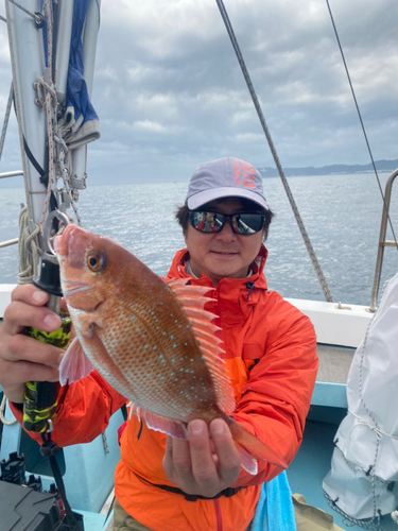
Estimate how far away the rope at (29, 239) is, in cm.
49.8
